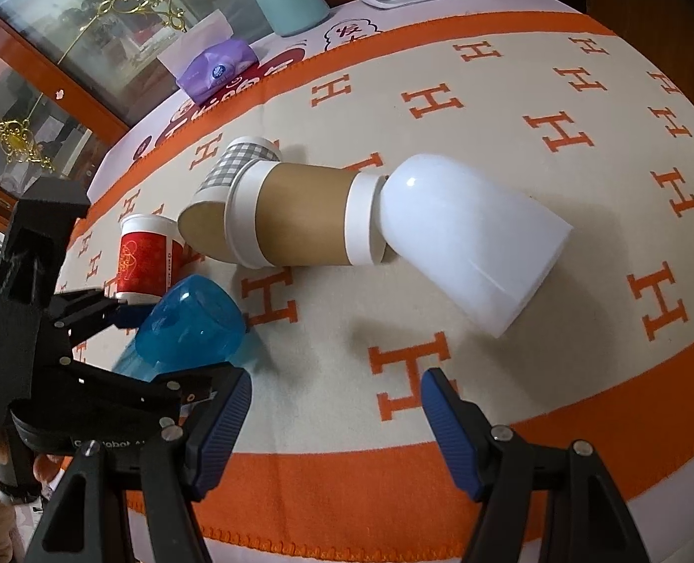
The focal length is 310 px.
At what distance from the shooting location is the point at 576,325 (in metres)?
0.131

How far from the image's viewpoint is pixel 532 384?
0.427 feet

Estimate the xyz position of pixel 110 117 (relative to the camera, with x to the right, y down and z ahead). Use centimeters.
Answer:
(-60.9, -43.8, 52.3)

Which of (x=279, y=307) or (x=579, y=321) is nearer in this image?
(x=579, y=321)

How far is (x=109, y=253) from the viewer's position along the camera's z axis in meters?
0.339

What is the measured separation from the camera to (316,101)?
0.277 m

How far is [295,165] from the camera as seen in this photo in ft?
0.535

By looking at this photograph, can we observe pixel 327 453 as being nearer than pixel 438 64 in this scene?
Yes

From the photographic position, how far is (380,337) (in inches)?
6.65

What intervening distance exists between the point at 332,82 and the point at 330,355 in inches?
11.25

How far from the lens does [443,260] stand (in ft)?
0.424

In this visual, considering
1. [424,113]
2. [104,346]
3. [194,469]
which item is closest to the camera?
[194,469]

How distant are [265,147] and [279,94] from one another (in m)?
0.164

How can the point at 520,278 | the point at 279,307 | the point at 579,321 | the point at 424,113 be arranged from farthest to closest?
the point at 424,113
the point at 279,307
the point at 579,321
the point at 520,278

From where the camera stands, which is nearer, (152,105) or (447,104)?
(447,104)

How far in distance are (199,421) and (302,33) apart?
0.571 metres

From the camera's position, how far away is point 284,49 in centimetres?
38.3

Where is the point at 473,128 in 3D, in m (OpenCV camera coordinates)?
(0.098, -0.119, 0.199)

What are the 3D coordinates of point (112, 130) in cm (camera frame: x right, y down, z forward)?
(-62.2, -41.6, 55.9)

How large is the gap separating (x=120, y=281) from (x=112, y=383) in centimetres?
11.9

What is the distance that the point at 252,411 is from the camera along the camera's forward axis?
0.178m

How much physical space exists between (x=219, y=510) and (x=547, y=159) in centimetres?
34.3

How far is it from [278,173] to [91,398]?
150 mm
